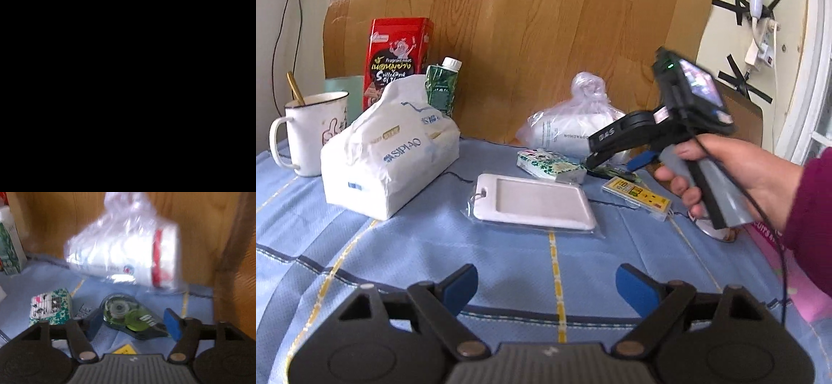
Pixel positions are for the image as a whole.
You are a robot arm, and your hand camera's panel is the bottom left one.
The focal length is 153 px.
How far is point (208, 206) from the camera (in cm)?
20.1
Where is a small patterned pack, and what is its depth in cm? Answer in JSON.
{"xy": [52, 307], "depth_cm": 15.2}
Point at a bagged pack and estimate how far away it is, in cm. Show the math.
Location: (124, 253)
Edge pixels: (121, 283), (147, 195)
Size in pixels = √((147 − 121)² + (283 − 195)²) = 92 px
True size ≈ 11.3 cm
Distance from the camera = focal length × true size / size in pixels = 153 × 11.3 / 92 = 18.8 cm
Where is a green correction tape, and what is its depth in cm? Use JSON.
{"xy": [120, 309], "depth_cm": 16.5}
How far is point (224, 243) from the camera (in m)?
0.201
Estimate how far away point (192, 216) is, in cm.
21.7
